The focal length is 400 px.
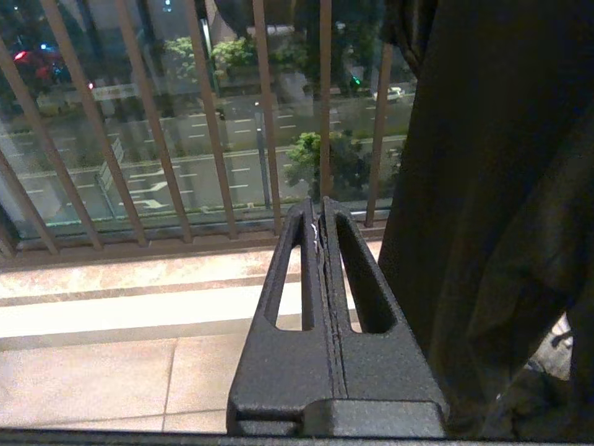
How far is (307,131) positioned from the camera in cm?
94.0

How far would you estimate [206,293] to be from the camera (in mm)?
1127

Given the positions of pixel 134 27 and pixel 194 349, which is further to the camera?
pixel 194 349

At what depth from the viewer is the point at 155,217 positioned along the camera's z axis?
3.495 ft

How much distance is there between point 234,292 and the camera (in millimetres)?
1135

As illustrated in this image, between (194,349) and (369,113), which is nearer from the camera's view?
(369,113)

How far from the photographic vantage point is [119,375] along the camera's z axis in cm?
114.9

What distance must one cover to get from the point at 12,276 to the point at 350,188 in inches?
37.70

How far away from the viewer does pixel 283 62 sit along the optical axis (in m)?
0.827

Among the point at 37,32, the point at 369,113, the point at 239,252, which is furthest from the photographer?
the point at 239,252

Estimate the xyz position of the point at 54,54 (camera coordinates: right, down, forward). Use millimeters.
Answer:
(-467, -326, 766)

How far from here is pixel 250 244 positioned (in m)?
1.108

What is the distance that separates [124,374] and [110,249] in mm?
374

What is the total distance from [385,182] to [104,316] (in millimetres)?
883

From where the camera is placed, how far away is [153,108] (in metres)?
0.855

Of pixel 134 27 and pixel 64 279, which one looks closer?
pixel 134 27

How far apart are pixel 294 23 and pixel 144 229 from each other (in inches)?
25.52

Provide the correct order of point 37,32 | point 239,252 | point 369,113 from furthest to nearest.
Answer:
point 239,252
point 369,113
point 37,32

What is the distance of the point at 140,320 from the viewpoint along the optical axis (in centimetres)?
118.7

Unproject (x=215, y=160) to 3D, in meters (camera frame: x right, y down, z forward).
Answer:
(-0.193, -0.151, 0.963)

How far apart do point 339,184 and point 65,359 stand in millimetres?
964

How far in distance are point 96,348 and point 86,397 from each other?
0.503ft

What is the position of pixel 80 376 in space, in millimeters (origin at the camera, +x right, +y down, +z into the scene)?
(-627, 447, 1150)
